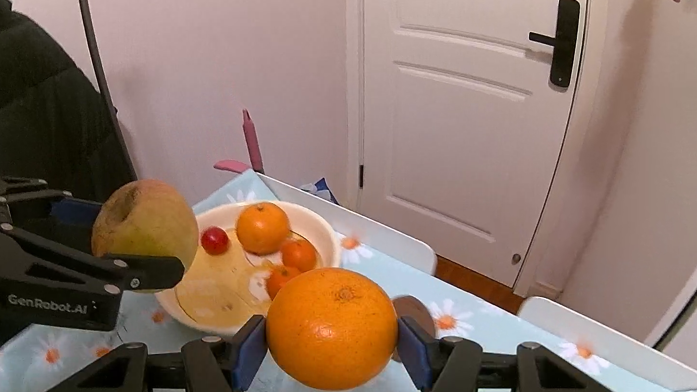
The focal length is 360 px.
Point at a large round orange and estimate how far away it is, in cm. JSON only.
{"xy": [330, 322], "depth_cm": 12.2}
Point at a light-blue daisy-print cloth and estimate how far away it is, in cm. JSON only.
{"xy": [42, 357], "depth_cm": 28.7}
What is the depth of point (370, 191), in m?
1.56
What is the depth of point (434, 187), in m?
1.33
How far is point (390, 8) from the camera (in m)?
1.03
